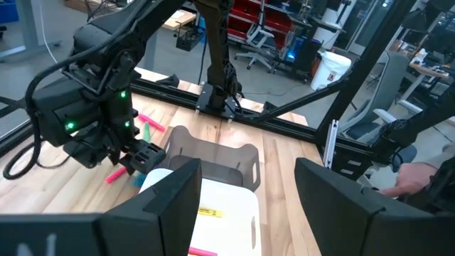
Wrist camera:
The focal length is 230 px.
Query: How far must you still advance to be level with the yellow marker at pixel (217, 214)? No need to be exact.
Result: Approximately 27 centimetres.
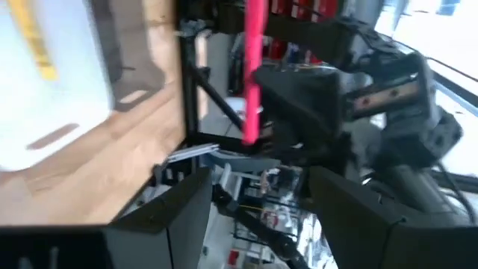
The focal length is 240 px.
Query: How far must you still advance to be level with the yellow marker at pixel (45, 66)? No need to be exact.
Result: Approximately 21 centimetres.
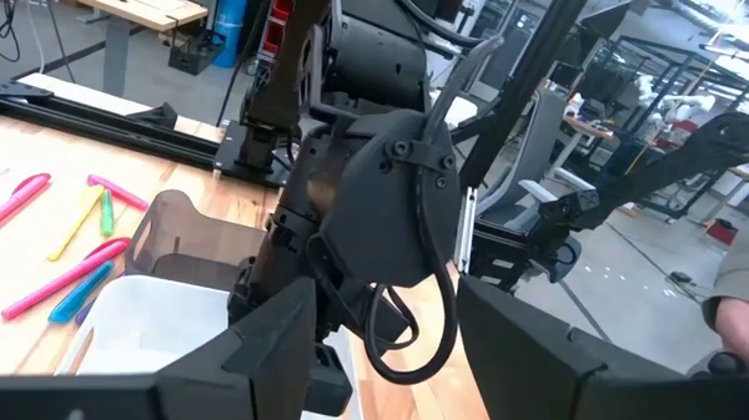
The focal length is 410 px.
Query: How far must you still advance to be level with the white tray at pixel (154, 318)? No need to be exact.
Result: Approximately 19 centimetres.
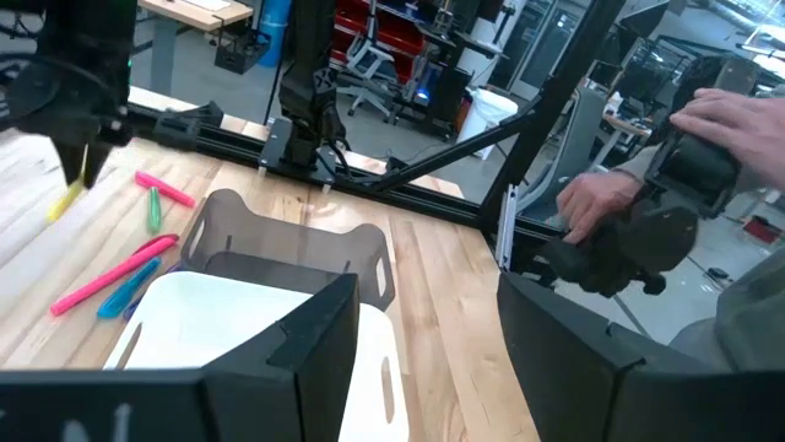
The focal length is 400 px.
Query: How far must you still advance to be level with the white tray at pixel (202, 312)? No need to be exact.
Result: Approximately 19 centimetres.
